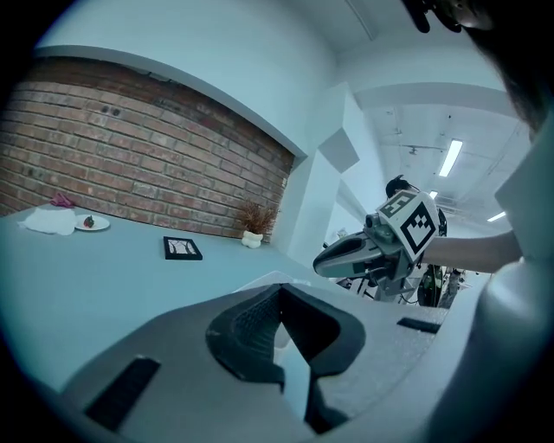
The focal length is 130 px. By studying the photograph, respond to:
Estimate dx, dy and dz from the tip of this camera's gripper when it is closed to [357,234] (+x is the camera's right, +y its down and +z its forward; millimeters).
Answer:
(144, -27, 121)

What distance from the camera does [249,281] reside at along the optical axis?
355mm

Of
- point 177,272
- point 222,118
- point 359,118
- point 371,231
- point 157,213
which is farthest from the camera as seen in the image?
point 359,118

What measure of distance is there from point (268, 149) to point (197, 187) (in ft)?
1.624

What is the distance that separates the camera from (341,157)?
0.899m

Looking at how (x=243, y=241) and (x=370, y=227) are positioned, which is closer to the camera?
(x=370, y=227)

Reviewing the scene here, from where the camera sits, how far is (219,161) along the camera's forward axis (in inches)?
24.25

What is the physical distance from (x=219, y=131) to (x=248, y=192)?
1.238 feet

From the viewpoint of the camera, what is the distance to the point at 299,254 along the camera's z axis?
2.936 ft

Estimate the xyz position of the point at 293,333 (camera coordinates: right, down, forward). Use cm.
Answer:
(1.1, 8.6, 8.1)

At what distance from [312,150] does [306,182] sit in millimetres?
247

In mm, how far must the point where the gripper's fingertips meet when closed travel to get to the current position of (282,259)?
578

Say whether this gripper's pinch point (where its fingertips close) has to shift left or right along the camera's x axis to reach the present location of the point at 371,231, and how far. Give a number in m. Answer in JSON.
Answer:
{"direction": "right", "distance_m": 0.148}

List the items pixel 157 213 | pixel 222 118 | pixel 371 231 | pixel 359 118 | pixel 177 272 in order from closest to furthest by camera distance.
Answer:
pixel 371 231, pixel 177 272, pixel 157 213, pixel 222 118, pixel 359 118

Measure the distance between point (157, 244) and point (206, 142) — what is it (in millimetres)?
517

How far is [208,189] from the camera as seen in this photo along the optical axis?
2.012ft

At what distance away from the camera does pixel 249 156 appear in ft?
2.353

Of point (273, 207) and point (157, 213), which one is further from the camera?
point (273, 207)

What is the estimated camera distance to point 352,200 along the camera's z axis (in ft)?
5.494

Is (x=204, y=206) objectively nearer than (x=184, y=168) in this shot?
No

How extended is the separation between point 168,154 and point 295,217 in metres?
0.769

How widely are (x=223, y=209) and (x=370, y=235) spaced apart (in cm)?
68.0

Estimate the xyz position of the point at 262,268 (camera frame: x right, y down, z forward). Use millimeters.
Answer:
(-59, 182, 474)

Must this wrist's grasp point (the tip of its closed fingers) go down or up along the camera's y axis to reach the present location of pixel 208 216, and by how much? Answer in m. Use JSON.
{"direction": "up", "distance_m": 0.074}

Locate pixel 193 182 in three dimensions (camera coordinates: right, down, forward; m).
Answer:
(-0.413, -0.183, 0.559)

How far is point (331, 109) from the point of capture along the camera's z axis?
735 millimetres

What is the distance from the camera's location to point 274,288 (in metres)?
0.098
